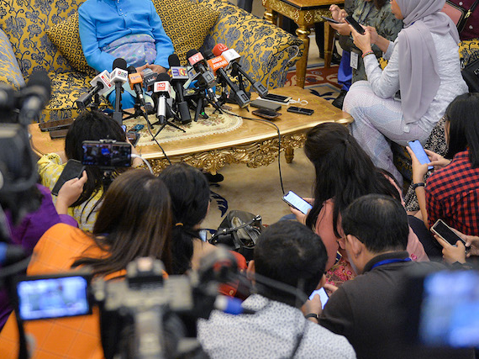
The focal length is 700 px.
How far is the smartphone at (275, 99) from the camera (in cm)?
349.4
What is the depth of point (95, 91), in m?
2.930
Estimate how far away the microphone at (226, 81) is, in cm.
325.2
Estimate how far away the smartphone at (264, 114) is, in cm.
329.5
